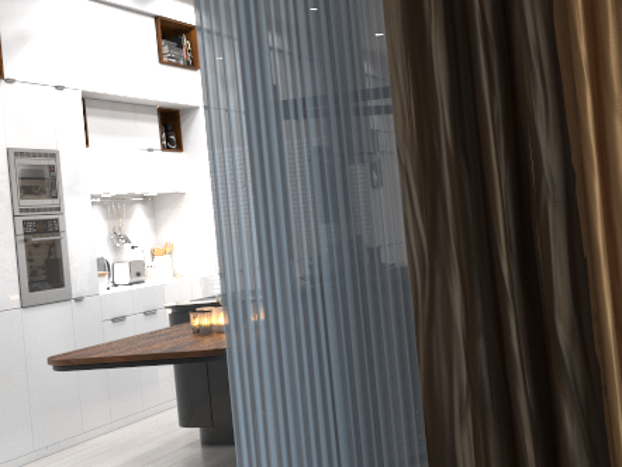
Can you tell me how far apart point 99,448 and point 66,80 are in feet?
8.19

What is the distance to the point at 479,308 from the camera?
2.83m

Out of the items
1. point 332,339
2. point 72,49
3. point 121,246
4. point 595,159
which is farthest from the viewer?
point 121,246

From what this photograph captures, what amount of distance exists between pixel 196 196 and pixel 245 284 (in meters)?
7.64

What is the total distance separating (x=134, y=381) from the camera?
29.9ft

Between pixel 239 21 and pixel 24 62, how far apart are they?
17.5ft

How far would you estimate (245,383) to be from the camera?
3109 mm

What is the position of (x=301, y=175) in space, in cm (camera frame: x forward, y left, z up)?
(307, 2, 14)

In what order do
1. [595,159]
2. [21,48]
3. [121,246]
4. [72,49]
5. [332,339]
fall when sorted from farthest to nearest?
[121,246]
[72,49]
[21,48]
[332,339]
[595,159]

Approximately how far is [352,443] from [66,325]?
555cm

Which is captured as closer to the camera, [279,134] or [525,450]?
[525,450]

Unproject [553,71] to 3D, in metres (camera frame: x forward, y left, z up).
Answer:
(2.79, -0.55, 0.37)

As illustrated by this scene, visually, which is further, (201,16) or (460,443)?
(201,16)

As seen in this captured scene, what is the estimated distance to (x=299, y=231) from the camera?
3078 mm

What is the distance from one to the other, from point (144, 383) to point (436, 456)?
22.0 ft

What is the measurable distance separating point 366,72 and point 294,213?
15.3 inches

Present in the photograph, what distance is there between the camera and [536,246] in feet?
9.12

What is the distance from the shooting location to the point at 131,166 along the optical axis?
982 cm

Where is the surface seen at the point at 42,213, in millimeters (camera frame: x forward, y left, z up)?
(8135, 1739, 135)

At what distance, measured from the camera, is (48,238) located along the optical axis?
8.11 m

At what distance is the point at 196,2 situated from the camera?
10.3 feet

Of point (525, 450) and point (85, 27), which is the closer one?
point (525, 450)

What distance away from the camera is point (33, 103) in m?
8.16
